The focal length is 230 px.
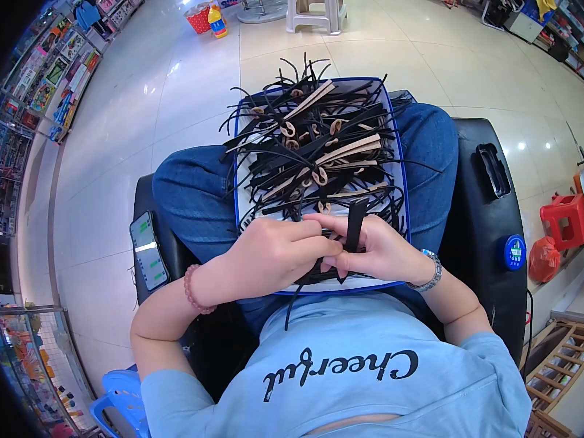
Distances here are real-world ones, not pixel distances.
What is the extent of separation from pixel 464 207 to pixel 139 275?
0.674m

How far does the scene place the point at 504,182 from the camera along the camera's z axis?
0.289 m

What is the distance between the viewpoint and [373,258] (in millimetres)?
219

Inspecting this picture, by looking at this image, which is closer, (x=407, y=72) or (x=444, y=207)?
(x=444, y=207)

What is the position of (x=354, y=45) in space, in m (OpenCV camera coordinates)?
(0.357, -1.088, 1.046)

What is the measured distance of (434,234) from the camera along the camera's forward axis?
1.168 ft

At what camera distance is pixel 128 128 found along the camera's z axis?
1241mm

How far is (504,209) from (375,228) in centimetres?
34.3

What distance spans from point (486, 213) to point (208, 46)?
74.21 inches

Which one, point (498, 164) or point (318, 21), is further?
point (318, 21)

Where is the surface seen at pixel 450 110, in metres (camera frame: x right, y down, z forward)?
(0.835, -0.594, 0.874)

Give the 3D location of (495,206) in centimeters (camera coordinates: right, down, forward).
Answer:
(39.0, -2.5, 29.9)

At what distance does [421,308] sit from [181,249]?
0.477m

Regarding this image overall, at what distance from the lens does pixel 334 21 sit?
99.0 cm

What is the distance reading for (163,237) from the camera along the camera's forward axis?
16.15 inches

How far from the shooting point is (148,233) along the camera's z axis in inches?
15.68

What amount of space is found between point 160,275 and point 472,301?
56.6cm

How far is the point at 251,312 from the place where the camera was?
0.439m

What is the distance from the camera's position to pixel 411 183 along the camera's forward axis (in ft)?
1.102

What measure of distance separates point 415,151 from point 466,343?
1.008ft
